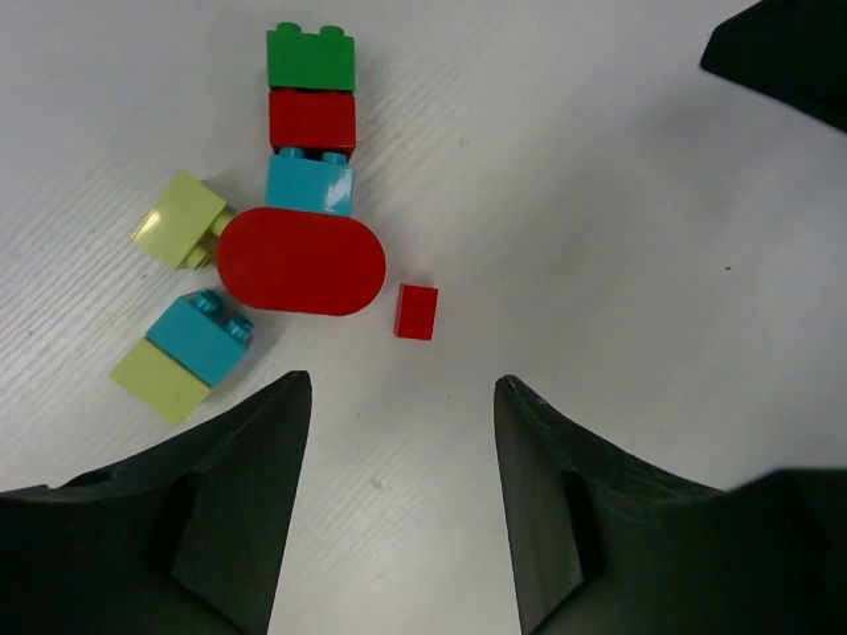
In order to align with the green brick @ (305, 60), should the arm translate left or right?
Left.
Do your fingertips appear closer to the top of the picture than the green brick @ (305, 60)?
No.
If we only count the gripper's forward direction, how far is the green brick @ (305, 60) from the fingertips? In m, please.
~0.111 meters.
